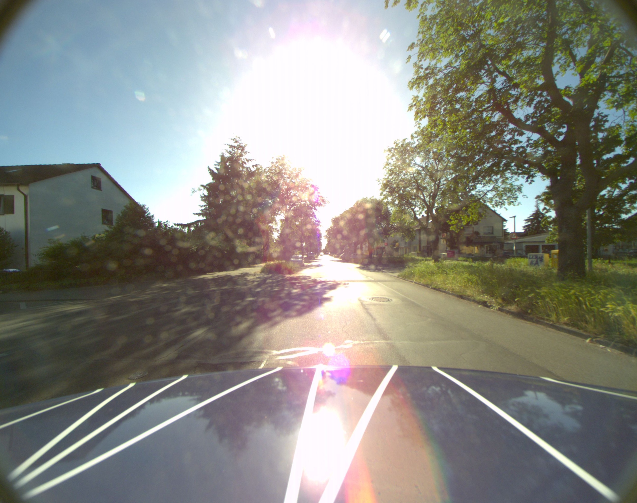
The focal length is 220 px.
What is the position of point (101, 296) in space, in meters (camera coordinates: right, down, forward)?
(-9.36, 1.82, 9.60)

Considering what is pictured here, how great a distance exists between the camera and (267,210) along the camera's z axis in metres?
23.3

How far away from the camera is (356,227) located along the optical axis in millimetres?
31963

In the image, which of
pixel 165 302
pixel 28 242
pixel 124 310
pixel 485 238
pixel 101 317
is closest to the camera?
pixel 101 317

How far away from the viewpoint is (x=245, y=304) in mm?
7408

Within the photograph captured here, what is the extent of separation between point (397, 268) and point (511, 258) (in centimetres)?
964

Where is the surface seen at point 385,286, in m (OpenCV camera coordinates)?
(3.34, 1.64, 11.30)

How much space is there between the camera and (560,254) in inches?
277

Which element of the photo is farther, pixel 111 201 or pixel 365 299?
pixel 111 201

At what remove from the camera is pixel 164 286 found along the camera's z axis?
1175cm

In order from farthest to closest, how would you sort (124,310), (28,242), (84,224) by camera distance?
(84,224), (28,242), (124,310)

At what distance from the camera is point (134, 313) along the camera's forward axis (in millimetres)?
6637

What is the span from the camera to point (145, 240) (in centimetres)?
1269

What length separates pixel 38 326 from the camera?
5.51 meters

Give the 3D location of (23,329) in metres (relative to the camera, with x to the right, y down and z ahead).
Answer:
(-6.97, 1.78, 5.27)

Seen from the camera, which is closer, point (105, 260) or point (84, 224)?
point (105, 260)

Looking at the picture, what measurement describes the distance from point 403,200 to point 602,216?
35.9 ft

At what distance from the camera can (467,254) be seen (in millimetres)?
38655

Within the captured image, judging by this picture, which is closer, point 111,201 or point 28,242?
point 28,242

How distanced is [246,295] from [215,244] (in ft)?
39.0

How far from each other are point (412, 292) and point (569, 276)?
4598 millimetres

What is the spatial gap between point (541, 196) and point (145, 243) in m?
25.7

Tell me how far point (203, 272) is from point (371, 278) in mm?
12772
